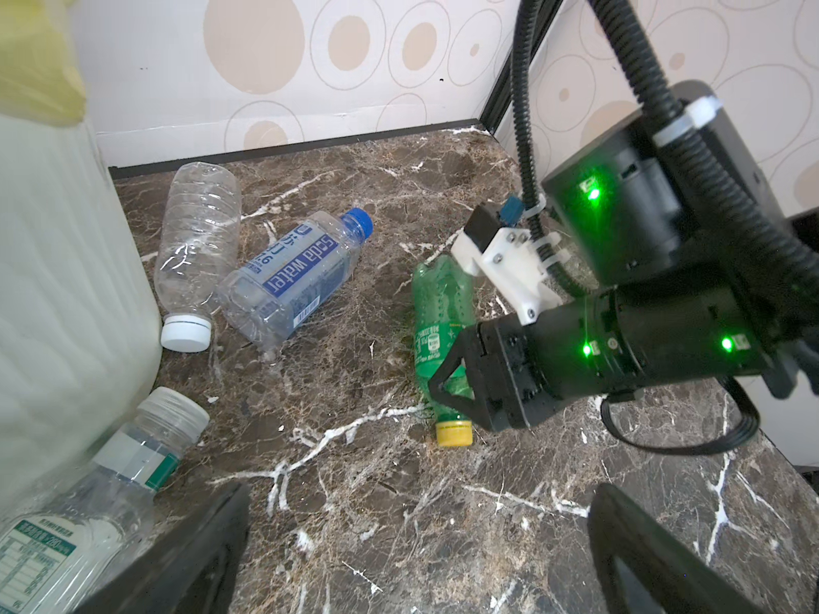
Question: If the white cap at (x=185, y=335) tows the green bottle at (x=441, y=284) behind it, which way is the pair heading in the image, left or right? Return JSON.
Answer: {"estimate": "left"}

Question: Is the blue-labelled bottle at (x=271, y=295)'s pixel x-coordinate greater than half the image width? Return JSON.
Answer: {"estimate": "no"}

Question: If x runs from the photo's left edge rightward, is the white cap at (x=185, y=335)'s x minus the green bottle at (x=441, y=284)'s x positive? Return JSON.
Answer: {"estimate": "no"}

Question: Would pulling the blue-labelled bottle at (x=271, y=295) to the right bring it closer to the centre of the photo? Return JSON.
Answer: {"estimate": "yes"}

